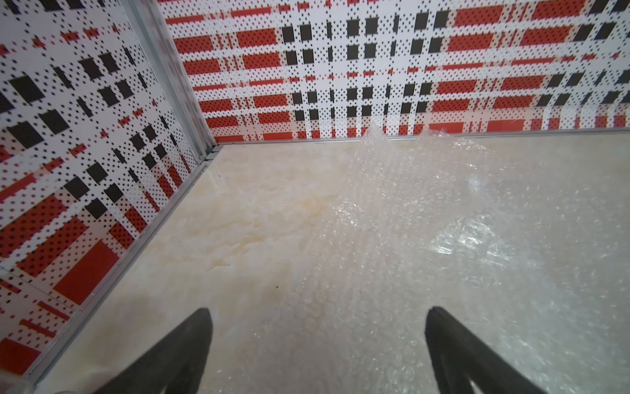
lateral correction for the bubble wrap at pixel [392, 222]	right
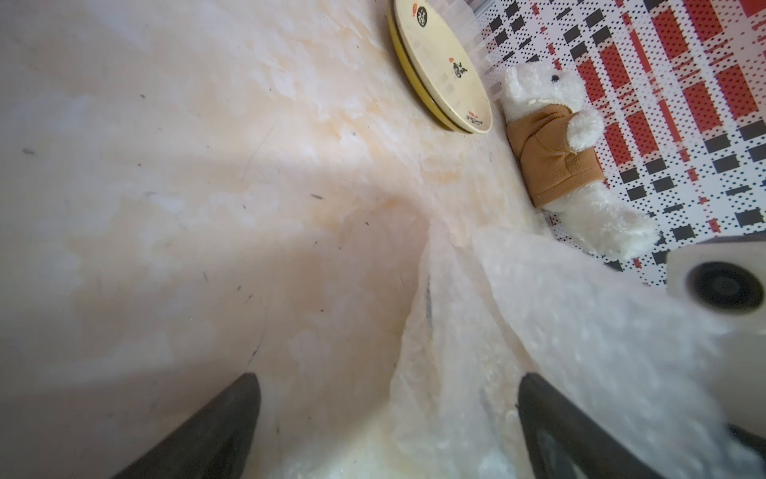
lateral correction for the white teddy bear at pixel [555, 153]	right
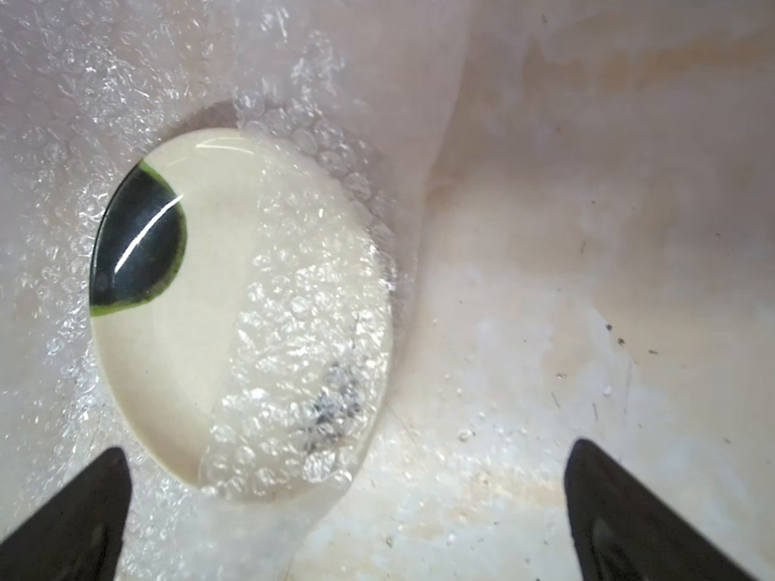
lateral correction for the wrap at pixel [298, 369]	left
